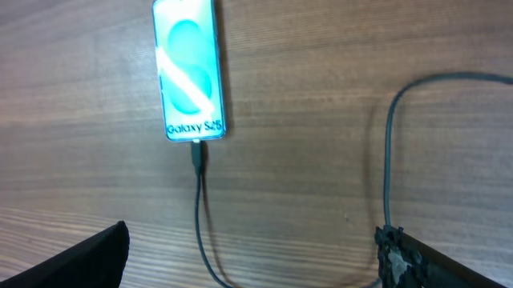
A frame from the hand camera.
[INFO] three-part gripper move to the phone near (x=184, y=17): left by 7 cm, up by 8 cm, forward by 21 cm
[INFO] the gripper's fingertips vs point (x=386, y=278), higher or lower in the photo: higher
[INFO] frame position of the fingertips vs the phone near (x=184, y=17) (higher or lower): lower
